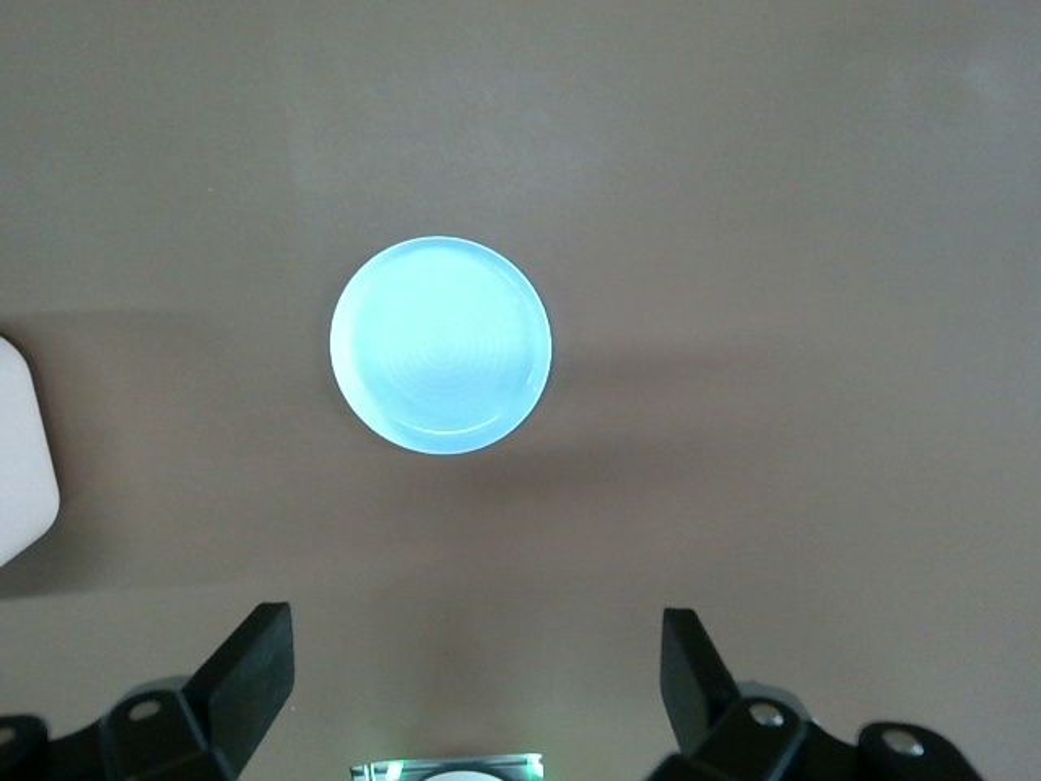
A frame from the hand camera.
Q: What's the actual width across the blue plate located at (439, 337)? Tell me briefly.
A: The physical width of the blue plate located at (439, 337) comes out to 18.4 centimetres.
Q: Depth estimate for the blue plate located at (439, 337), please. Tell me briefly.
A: The blue plate located at (439, 337) lies at roughly 53.9 centimetres from the camera.
